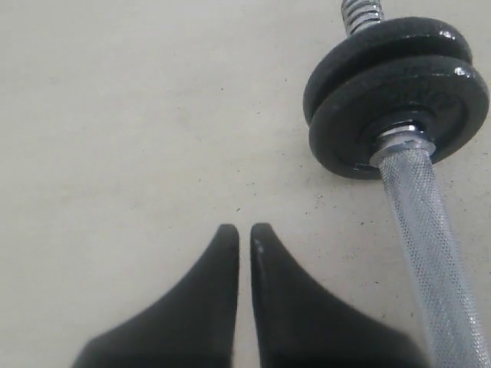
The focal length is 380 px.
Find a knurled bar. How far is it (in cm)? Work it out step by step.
Location: (430, 254)
Edges: (406, 257), (457, 243)
Apparent size = √((457 - 406)² + (257 - 243)²) = 53 px
Physical size ≈ 2.4 cm
Depth = focal length · physical size / apparent size = 380 · 2.4 / 53 = 17.2 cm
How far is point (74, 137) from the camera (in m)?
0.293
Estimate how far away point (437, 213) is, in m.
0.181
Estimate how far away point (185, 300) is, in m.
0.079
